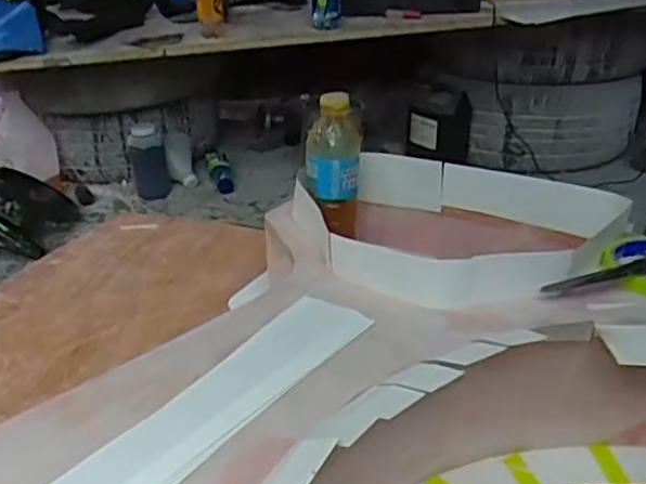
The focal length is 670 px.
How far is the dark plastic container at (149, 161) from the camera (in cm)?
175.7
